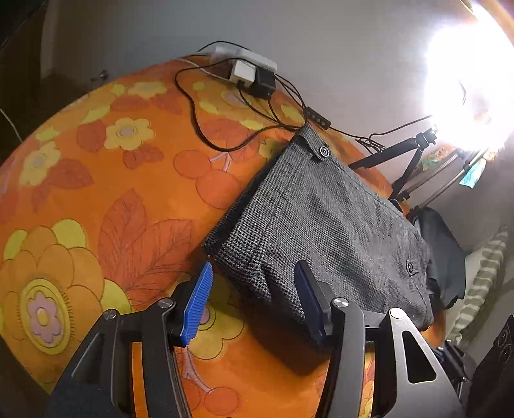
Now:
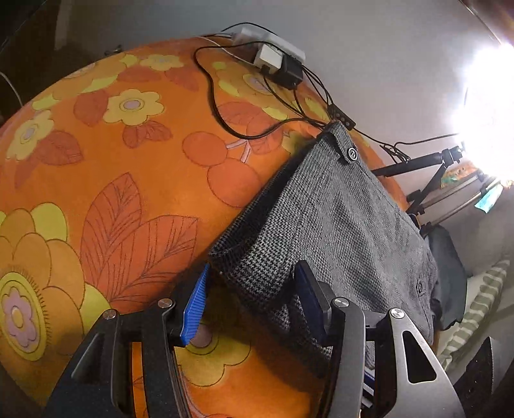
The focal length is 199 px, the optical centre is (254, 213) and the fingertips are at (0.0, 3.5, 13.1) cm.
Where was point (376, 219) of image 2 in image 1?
[353, 208]
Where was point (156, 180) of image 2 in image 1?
[155, 193]
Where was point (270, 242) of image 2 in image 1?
[246, 230]
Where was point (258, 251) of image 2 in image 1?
[235, 237]
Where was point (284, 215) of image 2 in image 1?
[258, 209]
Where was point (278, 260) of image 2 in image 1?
[253, 242]
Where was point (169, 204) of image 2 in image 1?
[167, 211]
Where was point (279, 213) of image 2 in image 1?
[253, 208]
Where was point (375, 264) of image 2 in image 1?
[355, 247]
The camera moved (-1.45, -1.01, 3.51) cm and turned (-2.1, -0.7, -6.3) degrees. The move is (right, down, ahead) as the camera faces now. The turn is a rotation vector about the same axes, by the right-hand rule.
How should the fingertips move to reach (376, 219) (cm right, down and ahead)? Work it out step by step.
In image 1: (353, 208)
Lens distortion: too large to triangulate
Depth by eye ~ 22.7 cm
Right of the camera ~ 16.1 cm
Down from the camera ~ 0.8 cm
Offset = (right, down, depth) - fingertips = (16.1, 0.8, 22.7) - (0.0, 3.5, 13.1) = (16.1, -2.7, 9.6) cm
Between the fingers? no
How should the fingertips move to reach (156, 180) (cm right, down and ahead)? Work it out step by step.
In image 1: (155, 193)
Lens distortion: too large to triangulate
Depth by eye ~ 13.9 cm
Right of the camera ~ -7.6 cm
Down from the camera ~ -2.6 cm
Offset = (right, down, depth) - fingertips = (-7.6, -2.6, 13.9) - (0.0, 3.5, 13.1) = (-7.6, -6.1, 0.8) cm
Between the fingers? no
